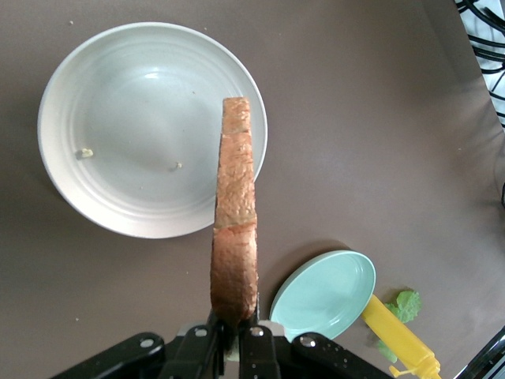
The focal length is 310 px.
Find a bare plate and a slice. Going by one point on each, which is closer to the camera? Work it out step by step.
Bare plate: pixel (118, 134), depth ≈ 27.9 cm
Slice: pixel (235, 214), depth ≈ 13.3 cm
Compare the depths: 13.3 < 27.9
Closer: slice
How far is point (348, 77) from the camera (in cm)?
35.8
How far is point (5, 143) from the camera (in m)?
0.251
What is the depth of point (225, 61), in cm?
27.4
